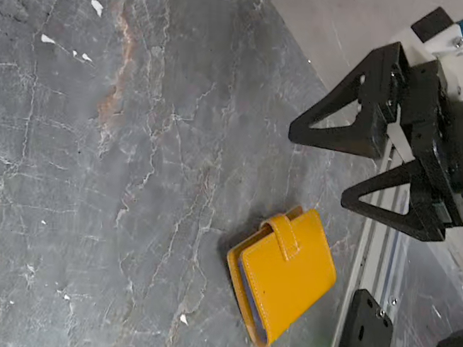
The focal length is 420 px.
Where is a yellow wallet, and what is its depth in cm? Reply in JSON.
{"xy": [283, 276], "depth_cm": 33.8}
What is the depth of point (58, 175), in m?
0.248
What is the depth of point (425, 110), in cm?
25.0
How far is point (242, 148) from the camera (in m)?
0.363
